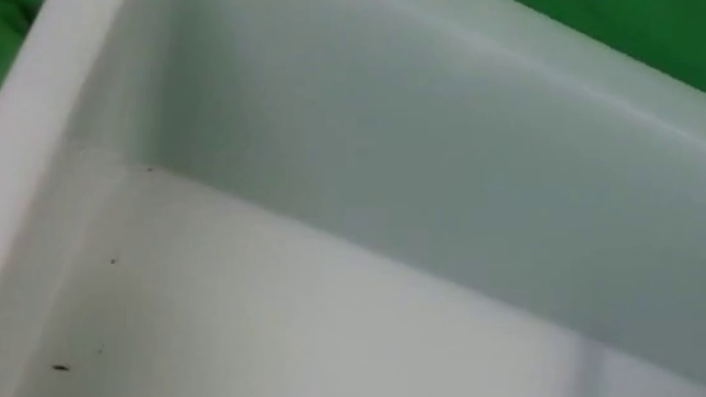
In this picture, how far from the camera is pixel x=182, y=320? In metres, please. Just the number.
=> 0.469
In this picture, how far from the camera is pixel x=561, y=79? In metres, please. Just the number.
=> 0.403
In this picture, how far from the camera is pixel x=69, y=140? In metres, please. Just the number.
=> 0.343
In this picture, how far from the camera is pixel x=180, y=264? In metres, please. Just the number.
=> 0.480
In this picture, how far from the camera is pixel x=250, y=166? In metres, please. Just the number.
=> 0.482
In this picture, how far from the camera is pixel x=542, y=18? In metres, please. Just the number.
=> 0.411
